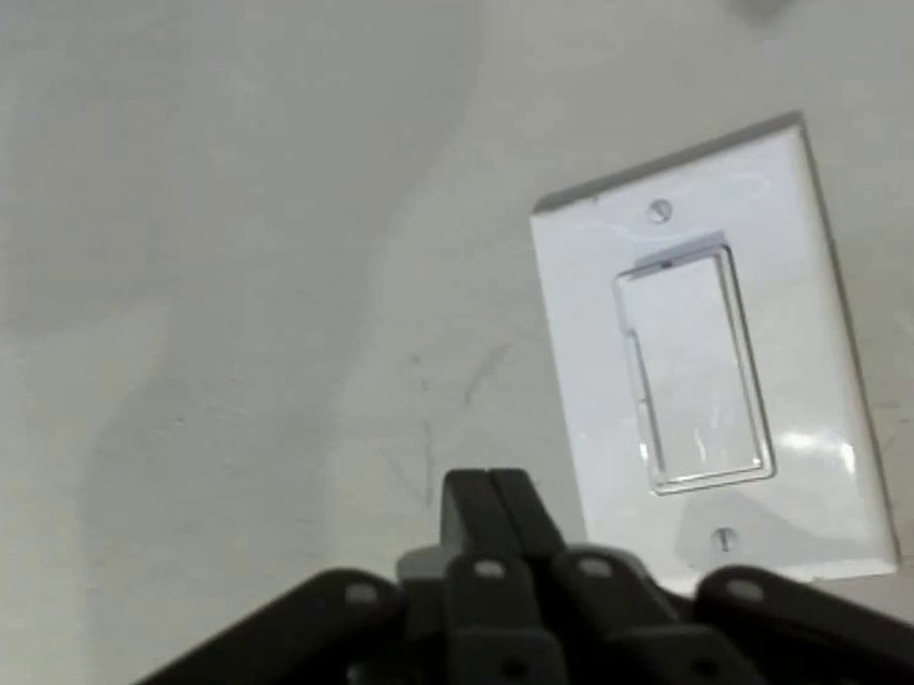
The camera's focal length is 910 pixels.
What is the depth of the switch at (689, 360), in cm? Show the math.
True size ~ 6.6 cm
Endpoints: (671, 260), (711, 484)
Size in pixels = sqrt((711 - 671)**2 + (484 - 260)**2) = 228 px
Depth = focal length * true size / size in pixels = 910 * 6.6 / 228 = 26.3 cm
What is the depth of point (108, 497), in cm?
39.4
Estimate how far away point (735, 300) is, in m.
0.256
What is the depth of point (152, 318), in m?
0.380
